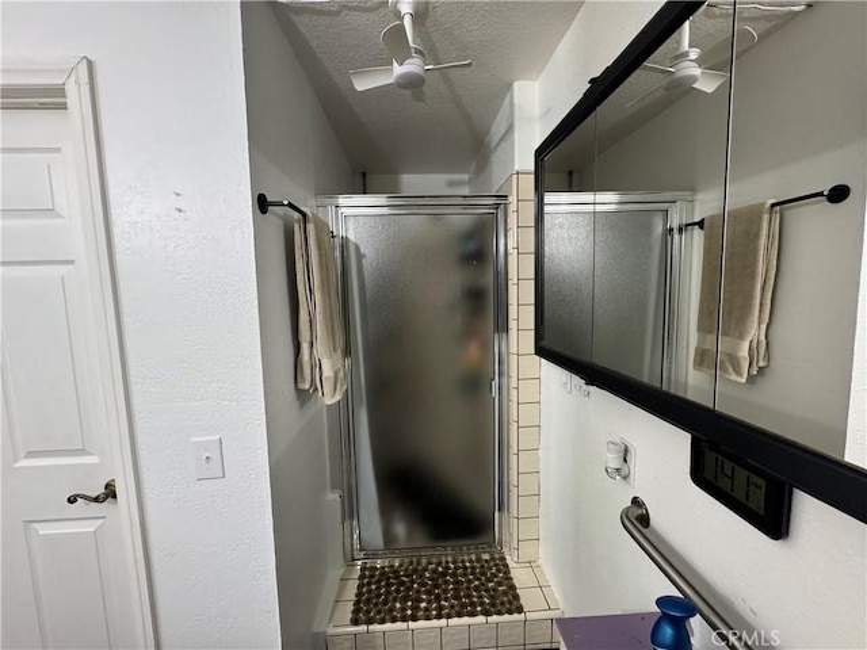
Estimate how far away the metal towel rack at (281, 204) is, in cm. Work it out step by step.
Opposite edges: (257, 207), (306, 213)
Actual span ≈ 14.8 cm
Span in the image = √((306 - 257)² + (213 - 207)²) = 49 px
Focal length ≈ 360 px
Distance from the camera = focal length × actual span / span in the image = 360 × 14.8 / 49 = 108.7 cm
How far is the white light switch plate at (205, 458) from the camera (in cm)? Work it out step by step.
Opposite edges: (208, 436), (208, 480)
Actual span ≈ 12.6 cm
Span in the image = 480 - 436 = 44 px
Distance from the camera = focal length × actual span / span in the image = 360 × 12.6 / 44 = 103.1 cm
